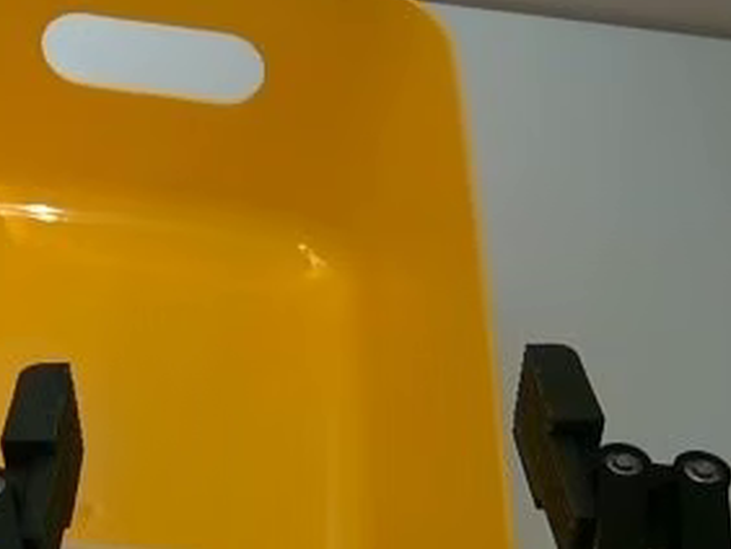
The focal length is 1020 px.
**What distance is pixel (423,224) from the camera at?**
Roughly 33 cm.

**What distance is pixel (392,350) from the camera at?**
Roughly 34 cm.

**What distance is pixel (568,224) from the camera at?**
Roughly 45 cm.

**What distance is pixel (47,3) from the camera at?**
Roughly 33 cm.

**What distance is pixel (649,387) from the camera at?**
Roughly 40 cm.

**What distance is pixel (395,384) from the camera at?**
Roughly 33 cm.

